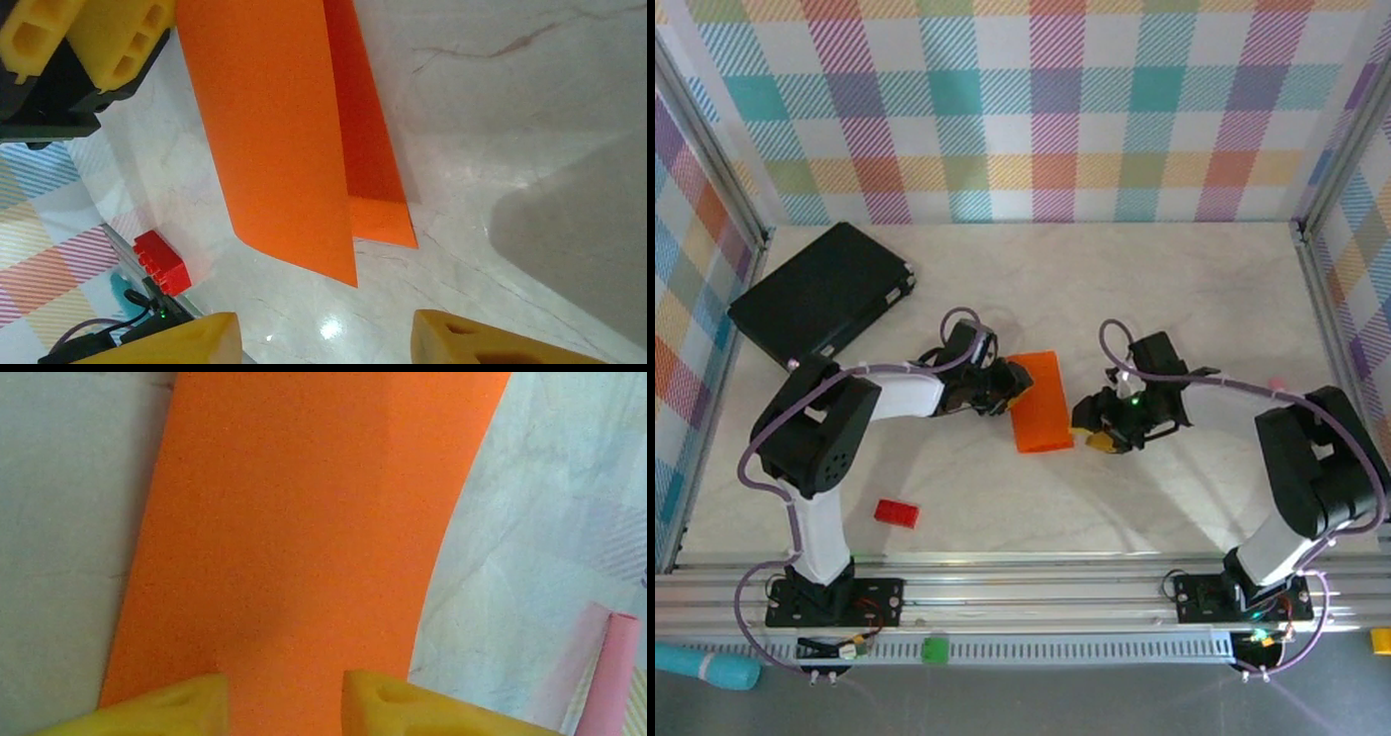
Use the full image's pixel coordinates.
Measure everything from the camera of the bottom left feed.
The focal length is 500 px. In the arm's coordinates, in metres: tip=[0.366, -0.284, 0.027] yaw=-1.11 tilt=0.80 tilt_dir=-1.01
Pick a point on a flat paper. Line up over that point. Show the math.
Flat paper: at (309, 458)
Spot straight below the gripper: (254, 678)
Error right in the image ≈ 0.014 m
Error up in the image ≈ 0.042 m
Image right, in the arm's axes = (cos(yaw), sin(yaw)) = (cos(-1.11), sin(-1.11)) = (0.445, -0.896)
Image up, in the arm's axes = (-sin(yaw), cos(yaw)) = (0.896, 0.445)
Move = error right × image right + error up × image up = 0.014 × (0.445, -0.896) + 0.042 × (0.896, 0.445) = (0.044, 0.006) m
New position = tip + move = (0.366, -0.284) + (0.044, 0.006) = (0.410, -0.278) m
Length of the move = √(0.044² + 0.006²) = 0.044 m
Lined up before moving (within 0.02 m)? 0.044 ≥ 0.02, so no
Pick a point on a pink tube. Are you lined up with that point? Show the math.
Pink tube: at (612, 684)
Spot straight below the gripper: (254, 678)
Error right in the image ≈ 0.381 m
Error up in the image ≈ -0.228 m
Image right, in the arm's axes = (cos(yaw), sin(yaw)) = (cos(-1.11), sin(-1.11)) = (0.445, -0.896)
Image up, in the arm's axes = (-sin(yaw), cos(yaw)) = (0.896, 0.445)
Move = error right × image right + error up × image up = 0.381 × (0.445, -0.896) + (-0.228) × (0.896, 0.445) = (-0.035, -0.443) m
New position = tip + move = (0.366, -0.284) + (-0.035, -0.443) = (0.331, -0.727) m
Length of the move = √((-0.035)² + (-0.443)²) = 0.444 m
Lined up (within 0.02 m)? 0.444 ≥ 0.02, so no
